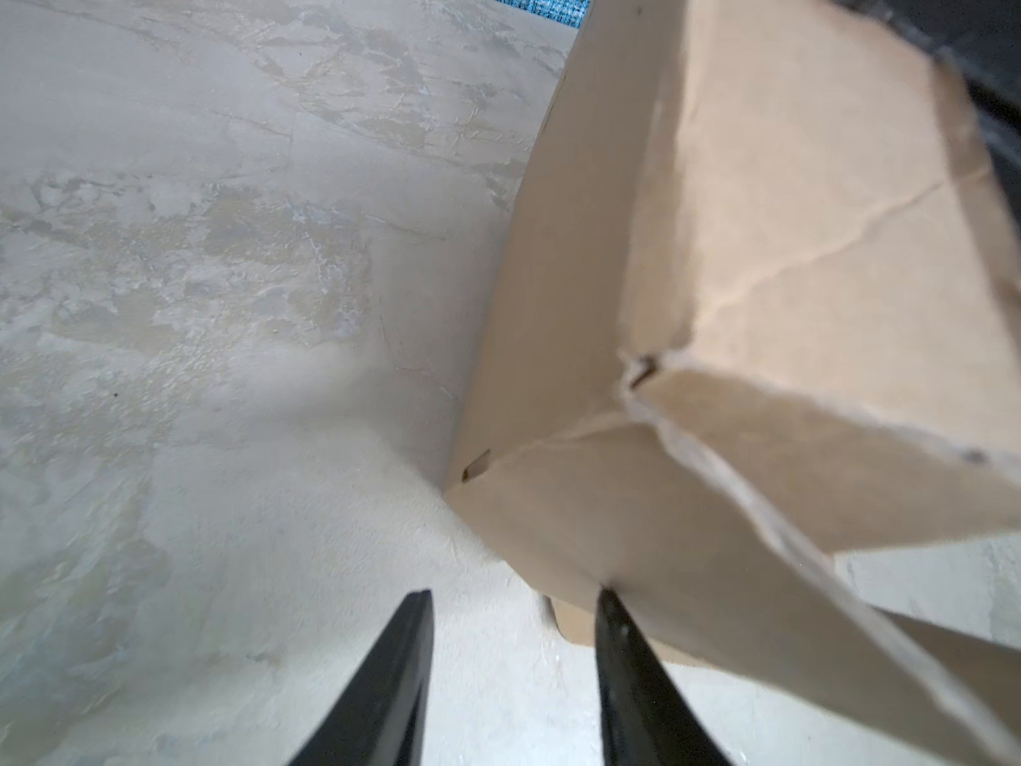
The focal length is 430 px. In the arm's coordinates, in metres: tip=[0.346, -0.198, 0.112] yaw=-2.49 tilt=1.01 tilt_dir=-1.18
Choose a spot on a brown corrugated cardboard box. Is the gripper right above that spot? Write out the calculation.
Brown corrugated cardboard box: at (771, 378)
Where the gripper would land: (415, 618)
Offset right in the image ≈ -0.003 m
Offset up in the image ≈ 0.019 m
Image right, in the arm's axes = (cos(yaw), sin(yaw)) = (cos(-2.49), sin(-2.49)) = (-0.795, -0.606)
Image up, in the arm's axes = (-sin(yaw), cos(yaw)) = (0.606, -0.795)
Move = offset right × image right + offset up × image up = -0.003 × (-0.795, -0.606) + 0.019 × (0.606, -0.795) = (0.014, -0.013) m
New position = tip + move = (0.346, -0.198) + (0.014, -0.013) = (0.360, -0.211) m
Distance to move = √(0.014² + (-0.013)²) = 0.019 m
Lined up (within 0.02 m)? 0.019 < 0.02, so yes
